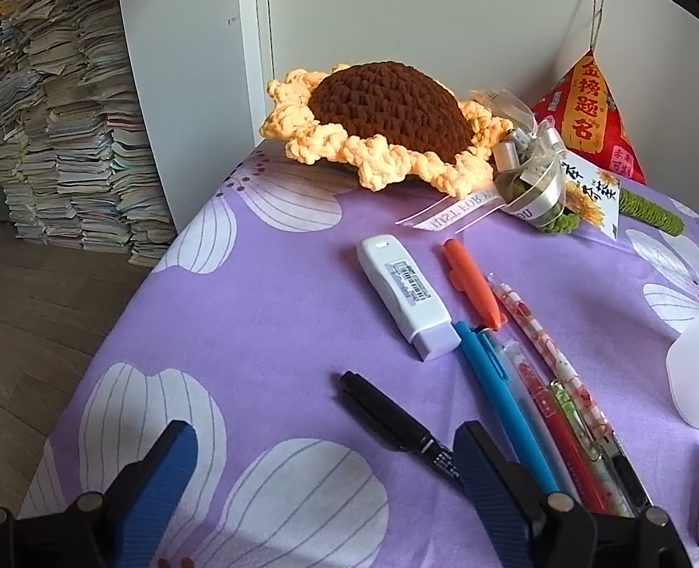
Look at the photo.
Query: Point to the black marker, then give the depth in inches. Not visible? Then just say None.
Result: 388,418, 5.7 inches
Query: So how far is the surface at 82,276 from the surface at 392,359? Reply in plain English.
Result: The distance is about 44.1 inches.
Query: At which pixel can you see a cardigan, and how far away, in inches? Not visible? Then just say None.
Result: None
